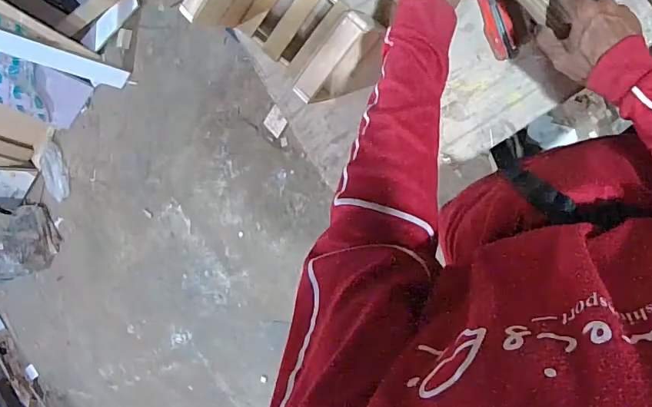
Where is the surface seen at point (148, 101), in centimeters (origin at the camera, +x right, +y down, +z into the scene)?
(-72.0, -36.3, 175.4)

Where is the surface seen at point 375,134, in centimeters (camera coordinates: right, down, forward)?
(4.2, -5.9, 40.2)

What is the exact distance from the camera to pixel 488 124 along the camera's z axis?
54.5 cm

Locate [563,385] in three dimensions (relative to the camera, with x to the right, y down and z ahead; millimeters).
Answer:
(102, 88, 187)

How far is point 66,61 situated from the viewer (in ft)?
5.85

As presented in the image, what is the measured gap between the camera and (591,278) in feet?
0.83

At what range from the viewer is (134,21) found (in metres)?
1.68

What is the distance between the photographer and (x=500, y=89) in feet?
1.73

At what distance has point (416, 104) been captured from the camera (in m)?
0.40

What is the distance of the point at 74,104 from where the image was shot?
1.90m

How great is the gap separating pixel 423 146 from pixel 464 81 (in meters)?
0.19

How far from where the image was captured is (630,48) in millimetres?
333

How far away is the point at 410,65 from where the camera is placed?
0.40 m

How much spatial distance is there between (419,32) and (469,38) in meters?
0.16
